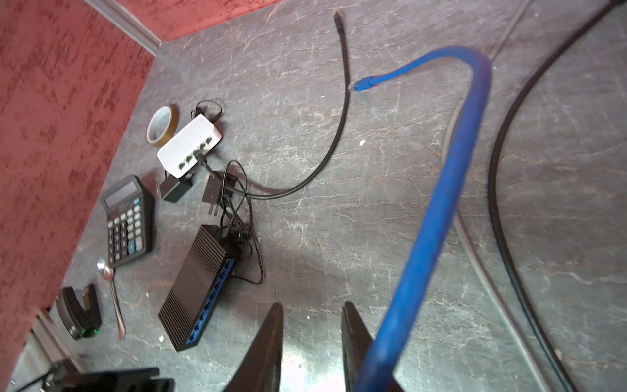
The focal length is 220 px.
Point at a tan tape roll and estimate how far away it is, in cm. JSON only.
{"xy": [164, 121], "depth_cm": 49.8}
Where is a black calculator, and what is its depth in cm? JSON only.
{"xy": [127, 200], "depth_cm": 43.6}
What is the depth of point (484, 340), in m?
0.18
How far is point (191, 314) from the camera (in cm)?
28.6
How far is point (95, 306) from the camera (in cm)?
42.8
